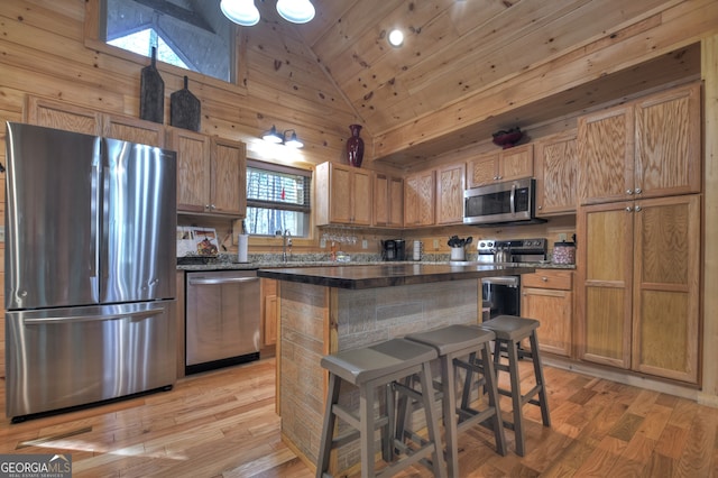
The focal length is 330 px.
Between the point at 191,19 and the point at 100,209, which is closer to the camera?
the point at 100,209

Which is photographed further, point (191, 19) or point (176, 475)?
point (191, 19)

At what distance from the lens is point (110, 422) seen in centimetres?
200

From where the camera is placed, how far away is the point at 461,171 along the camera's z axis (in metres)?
4.07

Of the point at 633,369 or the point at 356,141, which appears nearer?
the point at 633,369

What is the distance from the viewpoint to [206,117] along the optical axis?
3562 millimetres

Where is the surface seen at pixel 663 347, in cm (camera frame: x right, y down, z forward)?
(218, 78, 239)

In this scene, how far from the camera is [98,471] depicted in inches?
60.1

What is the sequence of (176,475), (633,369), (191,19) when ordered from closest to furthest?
(176,475) → (633,369) → (191,19)

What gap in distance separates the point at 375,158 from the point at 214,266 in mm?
2893

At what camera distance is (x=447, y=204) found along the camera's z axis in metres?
4.25

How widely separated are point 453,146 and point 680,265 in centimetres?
268

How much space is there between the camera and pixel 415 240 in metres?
4.97

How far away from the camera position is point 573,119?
11.2ft

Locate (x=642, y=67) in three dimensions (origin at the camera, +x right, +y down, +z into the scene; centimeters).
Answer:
(218, -132, 256)

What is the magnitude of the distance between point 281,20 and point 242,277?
10.5 feet

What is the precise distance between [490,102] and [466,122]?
32 centimetres

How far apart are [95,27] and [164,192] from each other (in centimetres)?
189

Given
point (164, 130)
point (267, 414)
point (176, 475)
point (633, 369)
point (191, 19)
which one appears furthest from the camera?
point (191, 19)

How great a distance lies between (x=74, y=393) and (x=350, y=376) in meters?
2.13

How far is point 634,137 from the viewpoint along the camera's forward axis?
255cm

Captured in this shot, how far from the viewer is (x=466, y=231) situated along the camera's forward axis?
14.2 feet

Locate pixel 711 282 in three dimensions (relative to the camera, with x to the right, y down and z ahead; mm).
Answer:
(2315, 283, 2186)
